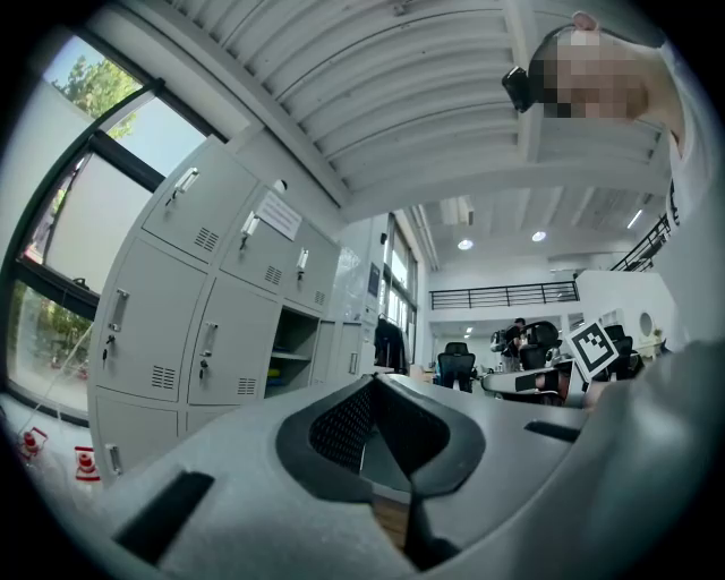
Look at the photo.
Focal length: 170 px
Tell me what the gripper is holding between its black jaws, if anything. The gripper isn't holding anything between its jaws.
I want to know how far the surface at (343, 266) is from the camera. Measure in feet. Just the number. 4
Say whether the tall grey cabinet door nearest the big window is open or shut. It is shut.
Range to the surface at (469, 220) (feet)? Just the number. 14
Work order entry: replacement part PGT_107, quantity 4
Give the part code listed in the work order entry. The part code listed is PGT_107.
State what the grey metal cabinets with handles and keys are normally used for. They are normally used for storing belongings securely.
If you measured from the camera, would the surface at (501, 167) or the lockers @ (215, 306) be closer? lockers @ (215, 306)
